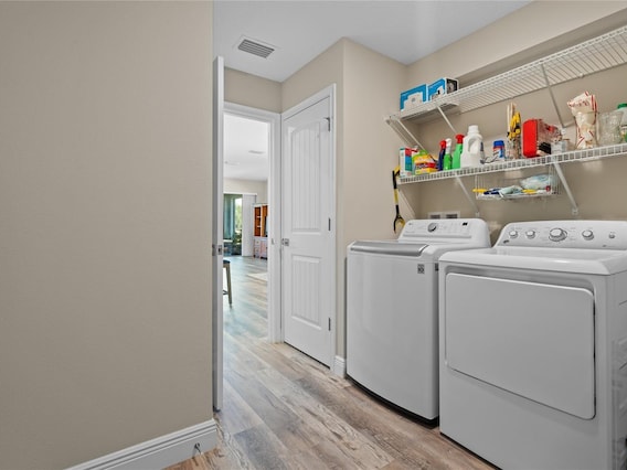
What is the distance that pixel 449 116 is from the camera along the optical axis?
2511mm

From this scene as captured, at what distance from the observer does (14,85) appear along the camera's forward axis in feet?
3.89

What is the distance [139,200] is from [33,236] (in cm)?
37

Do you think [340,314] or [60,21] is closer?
[60,21]

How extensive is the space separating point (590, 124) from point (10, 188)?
248cm

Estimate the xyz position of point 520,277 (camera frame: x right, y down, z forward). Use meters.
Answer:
(0.83, 0.17, 1.35)

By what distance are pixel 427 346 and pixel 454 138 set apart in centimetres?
155

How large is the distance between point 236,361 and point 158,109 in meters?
1.91

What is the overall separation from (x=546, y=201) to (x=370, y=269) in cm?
111

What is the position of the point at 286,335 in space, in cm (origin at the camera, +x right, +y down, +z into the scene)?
(-24, 90, 302)

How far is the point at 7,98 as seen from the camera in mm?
1171

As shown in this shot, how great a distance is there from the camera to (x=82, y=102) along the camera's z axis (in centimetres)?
130

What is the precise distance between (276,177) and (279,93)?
752 millimetres

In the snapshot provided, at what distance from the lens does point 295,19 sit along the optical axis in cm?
213

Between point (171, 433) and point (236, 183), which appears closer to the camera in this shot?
point (171, 433)

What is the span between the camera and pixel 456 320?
61.1 inches

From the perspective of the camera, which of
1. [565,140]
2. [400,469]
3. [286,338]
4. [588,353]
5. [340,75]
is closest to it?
[588,353]

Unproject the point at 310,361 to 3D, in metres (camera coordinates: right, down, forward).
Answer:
(-0.02, 0.98, 2.65)

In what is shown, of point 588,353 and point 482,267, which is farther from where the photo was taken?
point 482,267

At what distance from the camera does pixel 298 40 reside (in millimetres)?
2367

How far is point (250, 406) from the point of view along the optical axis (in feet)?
6.50

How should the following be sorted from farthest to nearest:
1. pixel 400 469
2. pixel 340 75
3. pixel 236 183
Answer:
pixel 236 183 > pixel 340 75 > pixel 400 469

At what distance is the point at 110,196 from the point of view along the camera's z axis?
1357 mm
